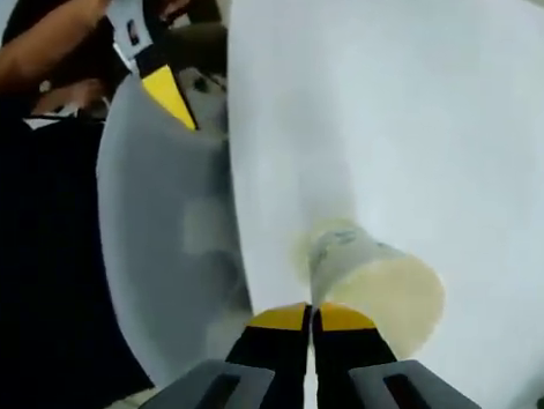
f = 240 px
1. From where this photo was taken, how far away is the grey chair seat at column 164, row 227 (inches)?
11.7in
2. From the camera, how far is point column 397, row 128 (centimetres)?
28.8cm
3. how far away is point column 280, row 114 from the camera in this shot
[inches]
12.9in
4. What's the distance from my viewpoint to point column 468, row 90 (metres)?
0.257m
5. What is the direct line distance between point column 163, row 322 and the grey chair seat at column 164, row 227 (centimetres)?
12.6cm
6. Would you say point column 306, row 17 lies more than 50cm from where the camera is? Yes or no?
no
